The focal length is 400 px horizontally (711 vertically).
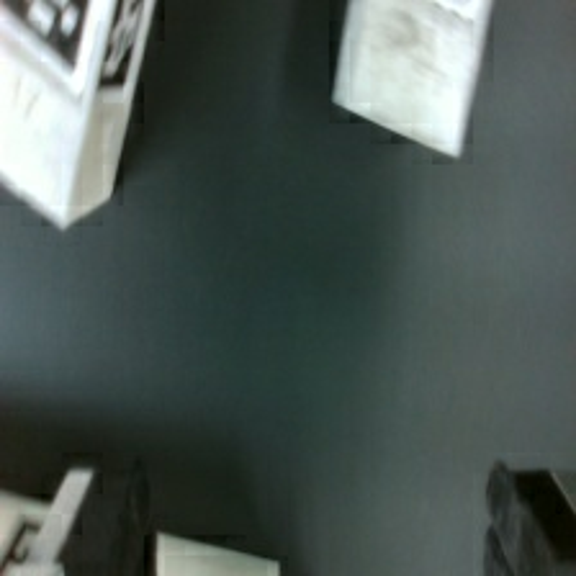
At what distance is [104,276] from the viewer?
137mm

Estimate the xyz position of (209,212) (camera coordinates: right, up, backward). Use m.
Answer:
(-0.027, 0.013, -0.135)

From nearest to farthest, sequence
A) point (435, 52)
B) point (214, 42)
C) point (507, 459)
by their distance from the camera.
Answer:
1. point (435, 52)
2. point (214, 42)
3. point (507, 459)

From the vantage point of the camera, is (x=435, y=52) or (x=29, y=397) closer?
(x=435, y=52)

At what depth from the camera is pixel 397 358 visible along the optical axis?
144 mm

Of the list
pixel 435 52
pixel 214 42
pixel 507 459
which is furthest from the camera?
pixel 507 459

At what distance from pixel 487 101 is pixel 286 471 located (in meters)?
0.10

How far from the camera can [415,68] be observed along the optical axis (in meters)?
0.10

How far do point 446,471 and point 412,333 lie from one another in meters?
0.03

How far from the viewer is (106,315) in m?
0.14

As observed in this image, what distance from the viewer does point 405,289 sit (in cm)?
14.1

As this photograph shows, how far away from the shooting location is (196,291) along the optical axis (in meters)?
0.14

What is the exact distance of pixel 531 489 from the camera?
75 millimetres

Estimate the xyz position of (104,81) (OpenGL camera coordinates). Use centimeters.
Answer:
(-4.9, 2.9, -10.6)

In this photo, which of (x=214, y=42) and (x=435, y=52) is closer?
(x=435, y=52)

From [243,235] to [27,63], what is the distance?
0.211 feet

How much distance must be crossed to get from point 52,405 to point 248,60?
0.313 ft

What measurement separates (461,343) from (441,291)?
0.01 metres

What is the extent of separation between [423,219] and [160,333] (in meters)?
0.09

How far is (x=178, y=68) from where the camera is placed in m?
0.13

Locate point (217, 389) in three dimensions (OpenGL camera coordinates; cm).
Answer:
(-2.7, -2.1, -14.4)

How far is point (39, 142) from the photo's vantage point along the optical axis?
0.10 meters

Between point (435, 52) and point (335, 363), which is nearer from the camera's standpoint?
point (435, 52)
